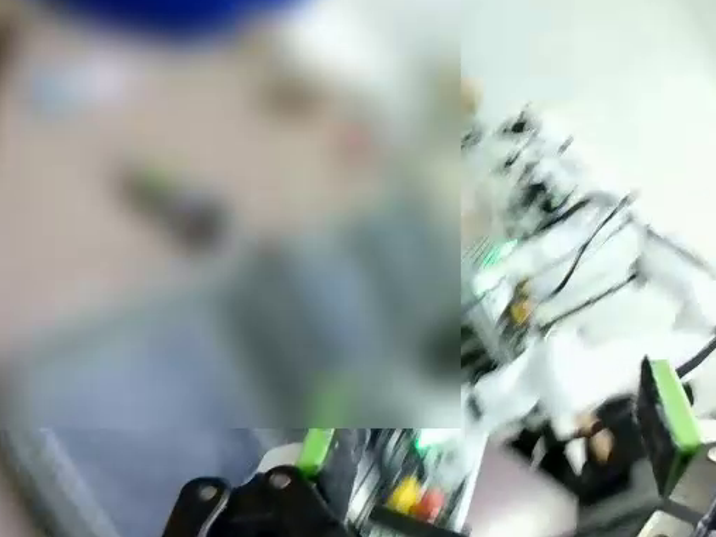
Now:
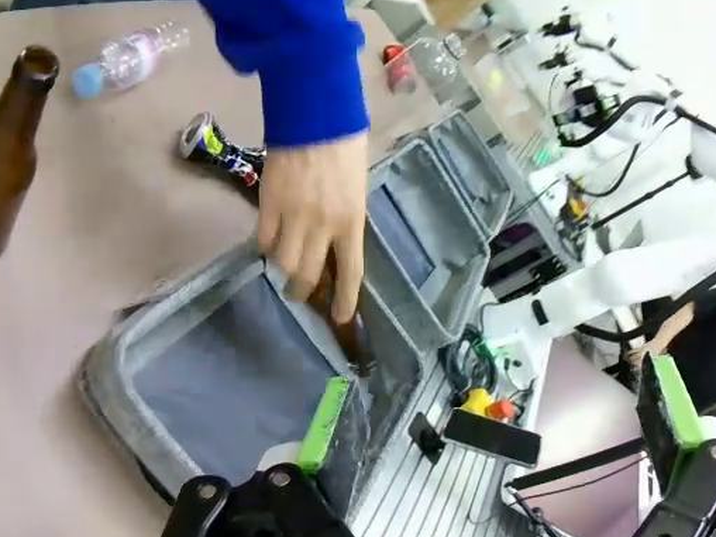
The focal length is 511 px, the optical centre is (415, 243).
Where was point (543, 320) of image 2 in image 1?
[478, 413]
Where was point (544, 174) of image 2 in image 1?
[487, 278]
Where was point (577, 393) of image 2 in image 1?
[510, 493]
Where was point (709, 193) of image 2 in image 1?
[653, 305]
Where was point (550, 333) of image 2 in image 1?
[485, 428]
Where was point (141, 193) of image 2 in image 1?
[77, 216]
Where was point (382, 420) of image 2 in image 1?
hidden
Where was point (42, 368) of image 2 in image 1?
out of view
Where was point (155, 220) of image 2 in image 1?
[87, 246]
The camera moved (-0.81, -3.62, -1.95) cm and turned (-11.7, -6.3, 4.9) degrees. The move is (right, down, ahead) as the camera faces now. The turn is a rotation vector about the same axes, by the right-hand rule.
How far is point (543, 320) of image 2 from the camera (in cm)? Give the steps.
Match in image 1: (478, 413)
Lens distortion: too large to triangulate
Depth by eye ≈ 106.4 cm
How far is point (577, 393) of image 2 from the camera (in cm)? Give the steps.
Match in image 1: (510, 493)
Lens distortion: too large to triangulate
Depth by eye ≈ 119.4 cm
